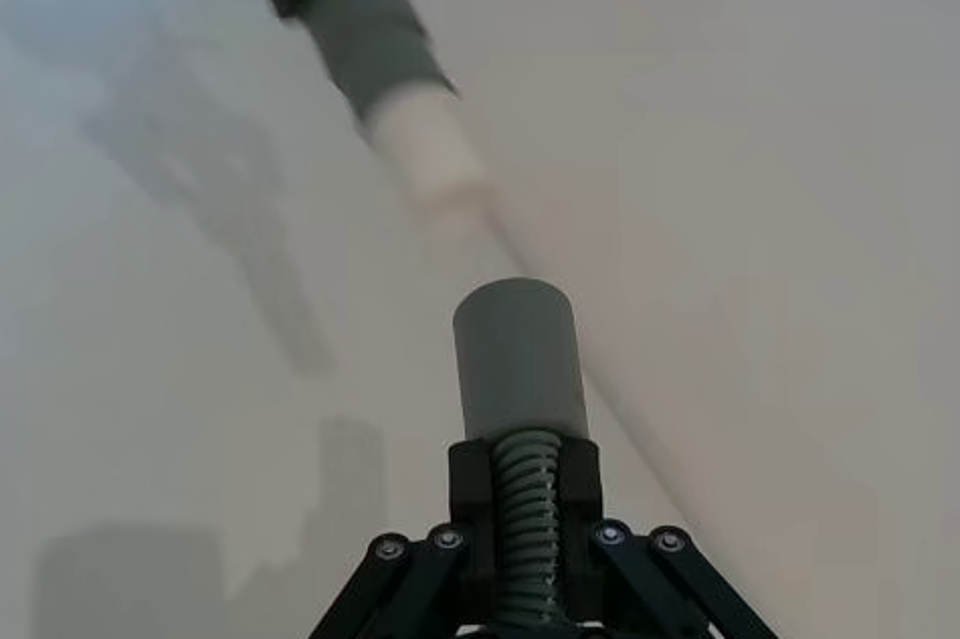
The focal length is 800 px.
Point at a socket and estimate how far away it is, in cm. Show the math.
Location: (516, 352)
Opposite edges: (457, 369), (577, 353)
Span in pixels = √((577 - 457)² + (369 - 353)²) = 121 px
Actual span ≈ 2.6 cm
Distance = focal length × actual span / span in pixels = 800 × 2.6 / 121 = 17.2 cm
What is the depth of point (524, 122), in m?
0.51
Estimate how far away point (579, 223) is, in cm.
49.5
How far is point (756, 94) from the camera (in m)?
0.41
